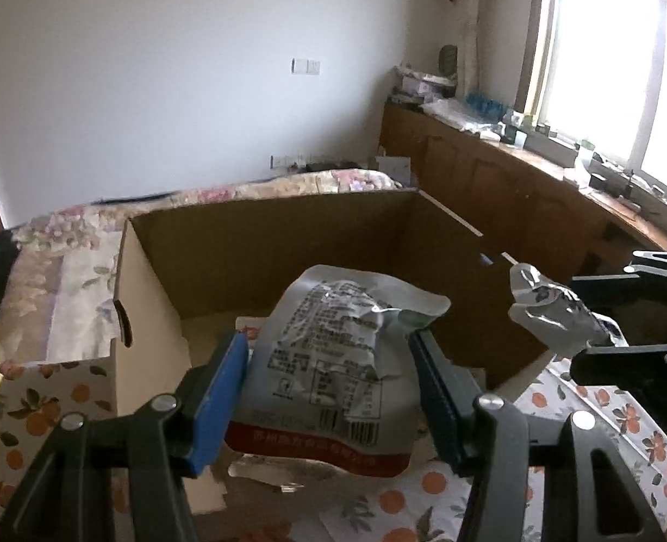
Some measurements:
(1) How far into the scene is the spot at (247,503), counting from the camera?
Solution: 19.2 centimeters
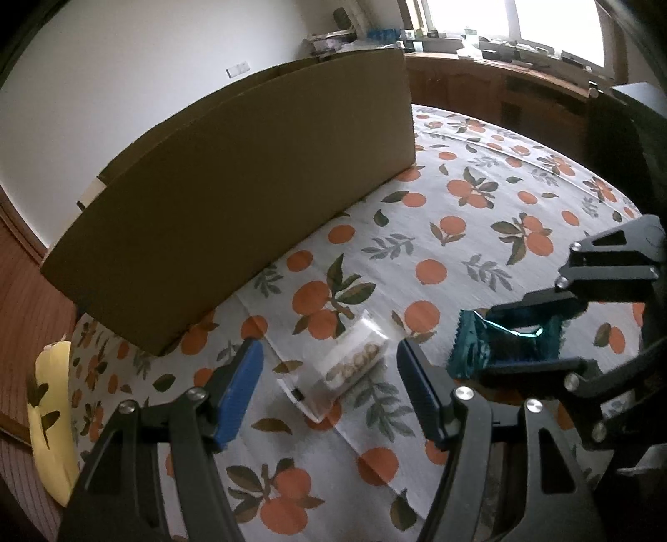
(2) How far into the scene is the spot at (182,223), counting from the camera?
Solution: 13.2 centimeters
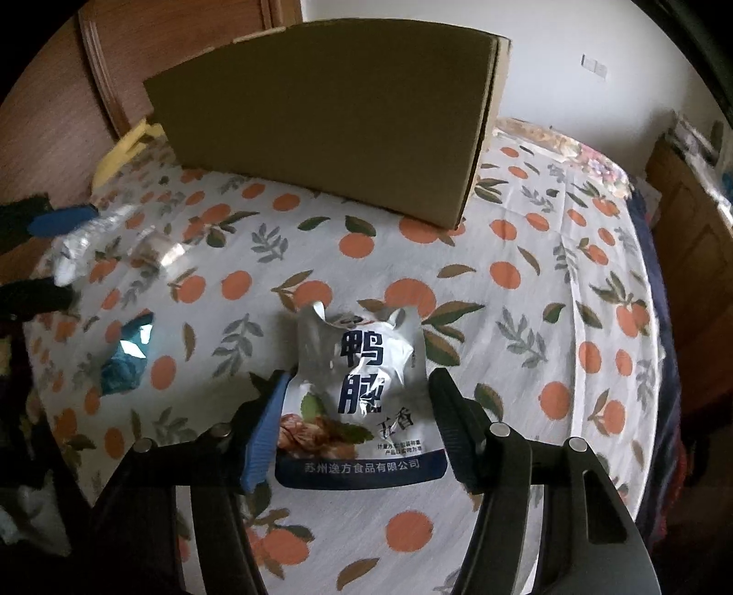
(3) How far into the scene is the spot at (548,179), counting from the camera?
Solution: 21.3 centimeters
